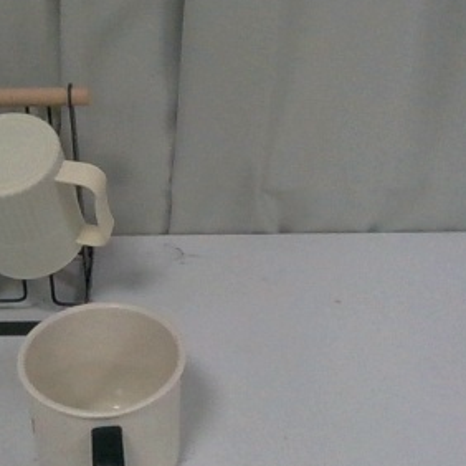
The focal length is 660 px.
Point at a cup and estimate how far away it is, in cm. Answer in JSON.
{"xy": [103, 366], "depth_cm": 42.9}
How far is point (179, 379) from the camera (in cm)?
35.4
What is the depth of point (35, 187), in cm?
41.5
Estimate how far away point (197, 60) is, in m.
0.516
